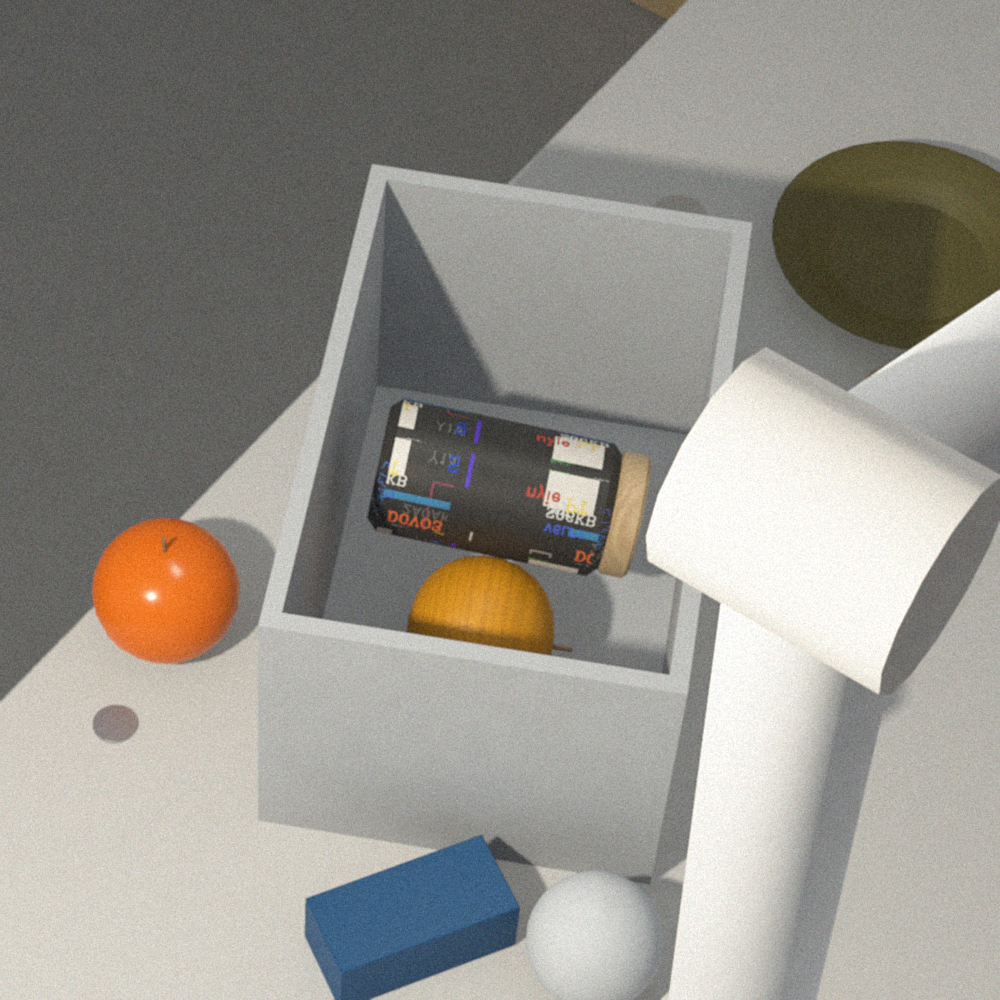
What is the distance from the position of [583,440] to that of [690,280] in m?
0.12

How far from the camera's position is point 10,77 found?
3.01 metres

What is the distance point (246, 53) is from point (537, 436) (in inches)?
61.97

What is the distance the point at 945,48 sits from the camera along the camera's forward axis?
1.92m

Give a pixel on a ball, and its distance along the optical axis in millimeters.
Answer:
[595, 938], 1446 millimeters

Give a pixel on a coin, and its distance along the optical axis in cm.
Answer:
(114, 724), 157.4 cm

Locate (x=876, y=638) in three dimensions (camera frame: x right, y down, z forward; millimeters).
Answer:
(106, 39, 862)

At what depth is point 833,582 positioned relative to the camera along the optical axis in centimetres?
86.3

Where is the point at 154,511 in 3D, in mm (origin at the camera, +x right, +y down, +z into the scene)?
(-303, 10, 2691)

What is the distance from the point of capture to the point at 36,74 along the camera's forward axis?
9.878ft

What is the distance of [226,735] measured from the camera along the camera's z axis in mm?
1577

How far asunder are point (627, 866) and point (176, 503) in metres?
1.23

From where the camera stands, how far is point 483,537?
154.7cm

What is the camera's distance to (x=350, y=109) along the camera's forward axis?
3.01 meters

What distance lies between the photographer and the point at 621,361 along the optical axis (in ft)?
5.49

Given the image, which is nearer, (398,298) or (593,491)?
(593,491)

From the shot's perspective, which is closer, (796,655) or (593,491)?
(796,655)

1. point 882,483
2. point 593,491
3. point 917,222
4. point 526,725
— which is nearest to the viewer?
point 882,483

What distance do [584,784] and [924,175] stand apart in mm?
535
